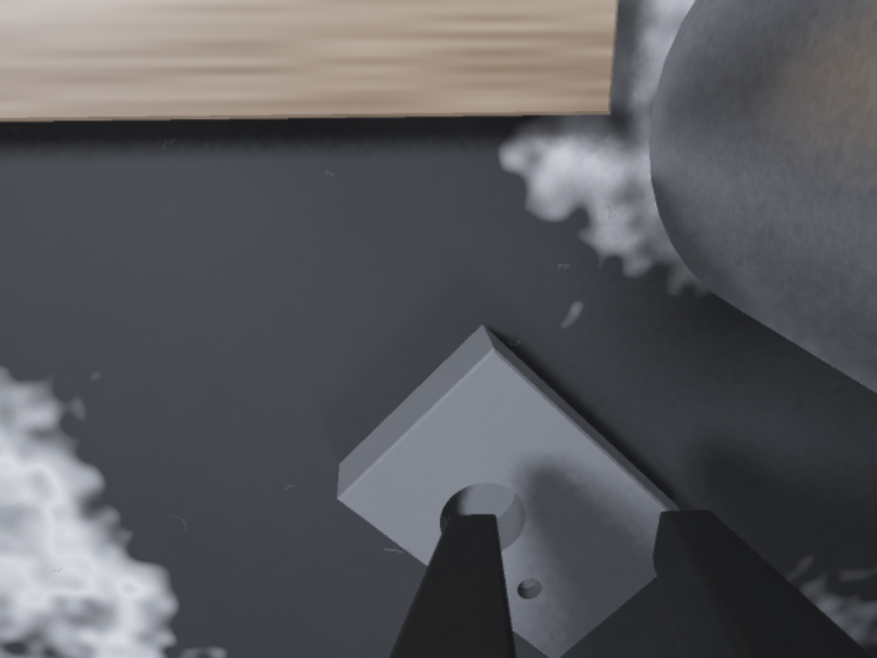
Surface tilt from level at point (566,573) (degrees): 0 degrees
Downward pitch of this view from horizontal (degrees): 69 degrees
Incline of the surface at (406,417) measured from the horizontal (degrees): 90 degrees
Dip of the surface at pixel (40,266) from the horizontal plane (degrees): 0 degrees
